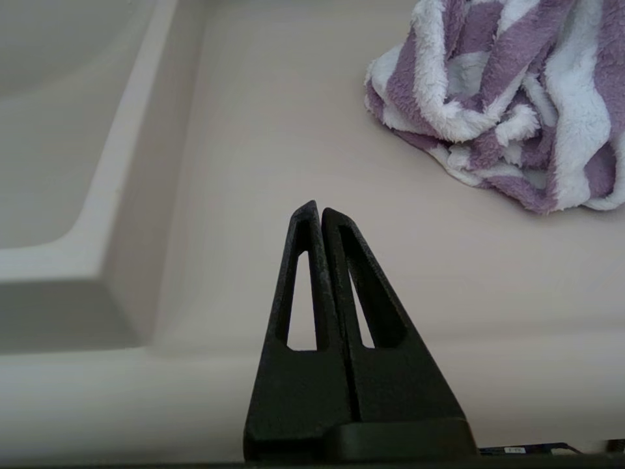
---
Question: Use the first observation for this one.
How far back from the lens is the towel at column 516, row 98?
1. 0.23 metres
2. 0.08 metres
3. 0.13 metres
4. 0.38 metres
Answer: 1

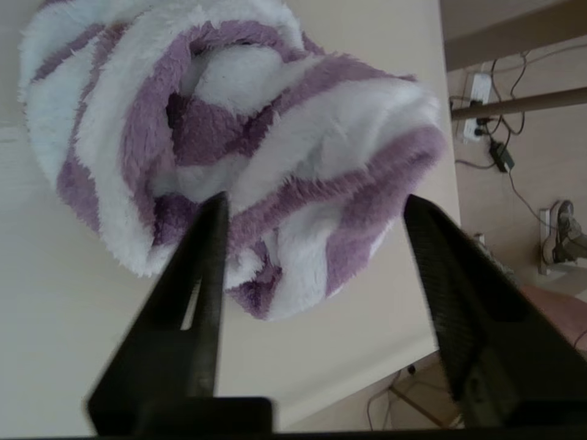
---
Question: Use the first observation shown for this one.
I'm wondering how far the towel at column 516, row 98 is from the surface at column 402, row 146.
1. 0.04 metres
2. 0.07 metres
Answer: 2

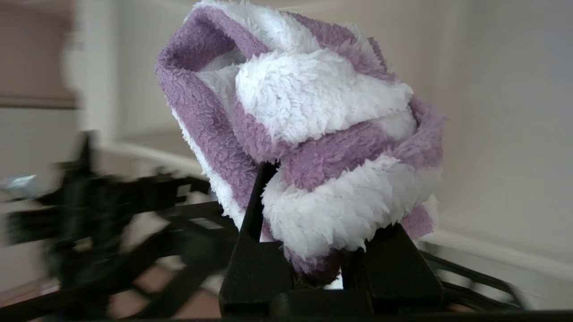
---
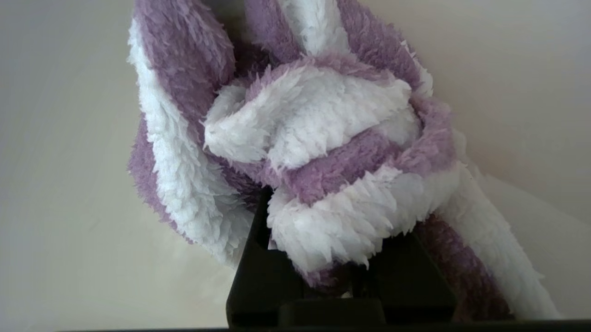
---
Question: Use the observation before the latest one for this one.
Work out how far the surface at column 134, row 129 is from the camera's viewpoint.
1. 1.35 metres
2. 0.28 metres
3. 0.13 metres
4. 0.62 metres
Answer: 4

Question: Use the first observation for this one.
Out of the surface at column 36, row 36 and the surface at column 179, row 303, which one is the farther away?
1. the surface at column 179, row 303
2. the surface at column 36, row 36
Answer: 2

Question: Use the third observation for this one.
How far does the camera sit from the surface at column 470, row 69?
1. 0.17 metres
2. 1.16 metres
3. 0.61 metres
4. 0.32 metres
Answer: 4

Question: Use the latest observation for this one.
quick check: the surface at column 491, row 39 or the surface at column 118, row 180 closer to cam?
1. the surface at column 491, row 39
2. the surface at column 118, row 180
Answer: 1

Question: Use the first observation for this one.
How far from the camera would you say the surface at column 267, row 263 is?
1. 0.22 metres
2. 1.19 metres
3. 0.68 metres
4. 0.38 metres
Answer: 1

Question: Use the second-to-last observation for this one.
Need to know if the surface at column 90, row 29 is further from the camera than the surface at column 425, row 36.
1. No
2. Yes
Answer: 2

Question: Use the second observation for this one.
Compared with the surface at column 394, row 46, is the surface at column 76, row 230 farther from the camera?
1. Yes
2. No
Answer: 2

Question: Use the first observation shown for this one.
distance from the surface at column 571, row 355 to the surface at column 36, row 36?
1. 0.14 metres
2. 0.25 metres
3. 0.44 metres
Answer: 3

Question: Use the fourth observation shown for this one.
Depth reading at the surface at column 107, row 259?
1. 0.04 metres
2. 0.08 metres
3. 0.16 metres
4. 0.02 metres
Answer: 3

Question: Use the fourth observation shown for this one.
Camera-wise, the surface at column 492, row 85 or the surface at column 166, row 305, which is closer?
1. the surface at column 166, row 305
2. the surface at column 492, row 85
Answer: 2

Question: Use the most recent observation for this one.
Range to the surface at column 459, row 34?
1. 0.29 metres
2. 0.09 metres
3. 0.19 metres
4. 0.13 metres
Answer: 4

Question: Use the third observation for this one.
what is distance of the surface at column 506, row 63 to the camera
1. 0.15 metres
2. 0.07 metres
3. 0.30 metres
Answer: 3

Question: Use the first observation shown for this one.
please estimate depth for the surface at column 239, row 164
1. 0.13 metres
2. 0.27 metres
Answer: 2

